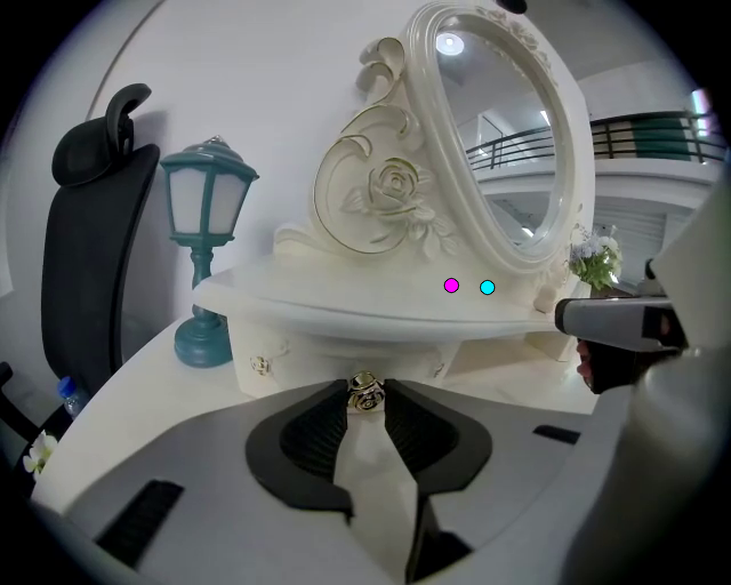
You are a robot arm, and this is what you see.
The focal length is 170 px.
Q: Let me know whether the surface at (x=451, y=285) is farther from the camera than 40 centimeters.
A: no
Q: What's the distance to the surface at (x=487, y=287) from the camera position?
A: roughly 26.3 centimeters
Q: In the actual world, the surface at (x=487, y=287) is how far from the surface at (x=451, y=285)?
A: roughly 8.4 centimeters
